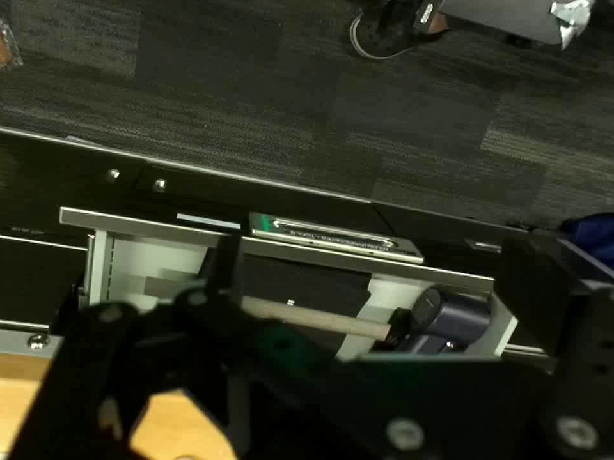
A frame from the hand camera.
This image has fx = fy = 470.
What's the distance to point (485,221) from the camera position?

1637 millimetres.

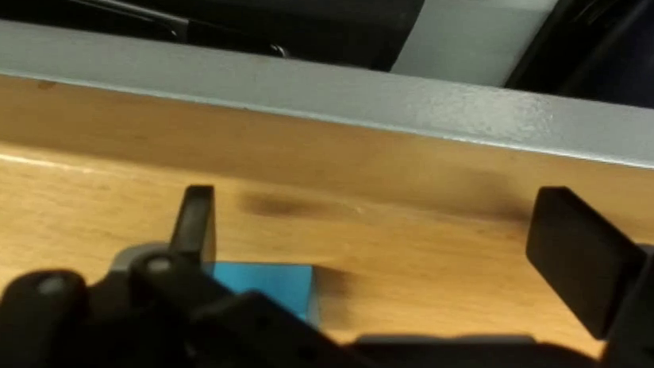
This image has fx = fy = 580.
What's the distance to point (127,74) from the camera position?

199 millimetres.

